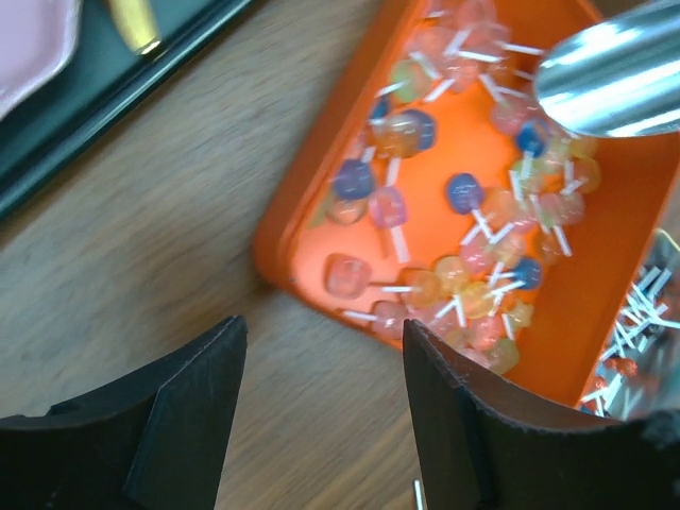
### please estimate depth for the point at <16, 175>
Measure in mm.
approximately 151 millimetres

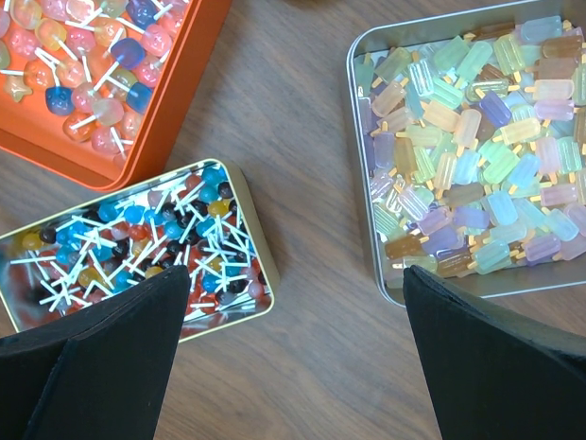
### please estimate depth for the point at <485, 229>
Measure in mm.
approximately 287 millimetres

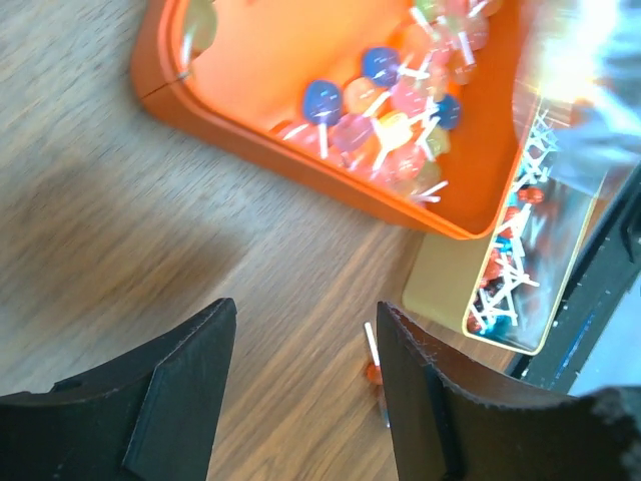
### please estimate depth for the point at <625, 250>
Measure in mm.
approximately 489 millimetres

